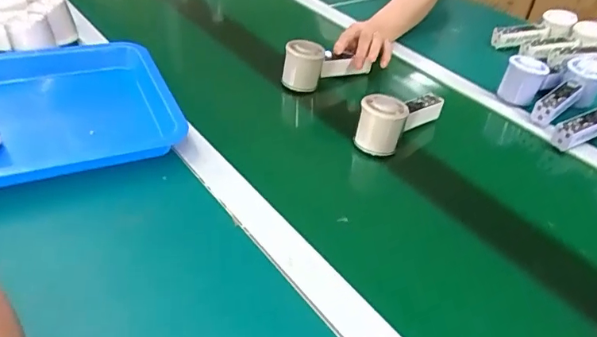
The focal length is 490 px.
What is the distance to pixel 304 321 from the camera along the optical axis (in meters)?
0.402

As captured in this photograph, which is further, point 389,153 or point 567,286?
point 389,153

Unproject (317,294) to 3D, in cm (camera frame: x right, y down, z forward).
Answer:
(1.7, 11.0, 42.9)

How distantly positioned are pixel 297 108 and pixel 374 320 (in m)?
0.416

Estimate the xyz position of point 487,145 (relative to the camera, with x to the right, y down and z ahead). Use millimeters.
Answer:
(304, -38, 793)

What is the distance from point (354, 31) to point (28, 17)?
1.590 ft

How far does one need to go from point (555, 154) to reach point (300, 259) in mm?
436

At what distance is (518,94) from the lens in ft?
2.437

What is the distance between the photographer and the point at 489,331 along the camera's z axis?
530 millimetres

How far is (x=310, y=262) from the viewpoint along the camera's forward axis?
0.459m

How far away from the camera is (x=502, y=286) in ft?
1.707

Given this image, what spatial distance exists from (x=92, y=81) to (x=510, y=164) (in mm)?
630

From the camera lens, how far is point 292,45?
2.316ft

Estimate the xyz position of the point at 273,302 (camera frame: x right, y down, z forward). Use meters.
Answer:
(-0.021, 0.112, 0.414)

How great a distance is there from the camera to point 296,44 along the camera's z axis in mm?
706

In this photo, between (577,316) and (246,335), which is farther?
(577,316)

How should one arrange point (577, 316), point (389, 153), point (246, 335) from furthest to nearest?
point (389, 153)
point (577, 316)
point (246, 335)

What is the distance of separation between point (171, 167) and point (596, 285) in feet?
1.472

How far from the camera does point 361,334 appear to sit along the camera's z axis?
1.302 feet

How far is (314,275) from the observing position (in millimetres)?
447

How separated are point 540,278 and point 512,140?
12.68 inches

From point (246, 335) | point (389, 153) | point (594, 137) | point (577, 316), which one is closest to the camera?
point (246, 335)
